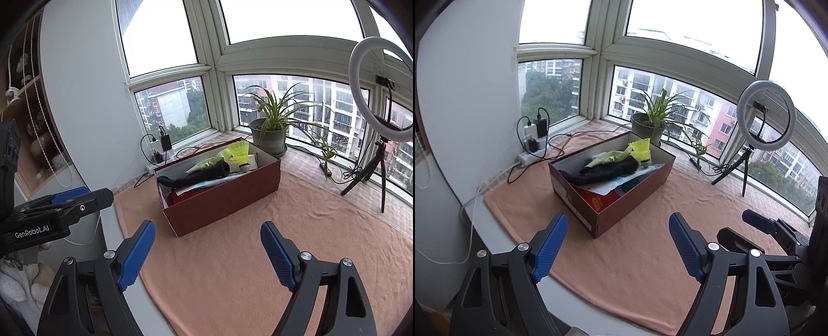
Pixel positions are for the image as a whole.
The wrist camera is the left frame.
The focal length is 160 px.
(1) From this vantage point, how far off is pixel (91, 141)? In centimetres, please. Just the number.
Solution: 46.0
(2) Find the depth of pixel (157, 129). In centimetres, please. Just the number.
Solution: 66.9
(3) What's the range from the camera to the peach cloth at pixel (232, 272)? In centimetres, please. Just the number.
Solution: 27.8
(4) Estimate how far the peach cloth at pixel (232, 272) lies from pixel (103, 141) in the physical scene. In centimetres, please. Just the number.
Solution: 58.3
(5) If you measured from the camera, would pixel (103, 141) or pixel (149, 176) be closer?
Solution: pixel (103, 141)
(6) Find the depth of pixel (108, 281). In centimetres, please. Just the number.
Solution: 5.4
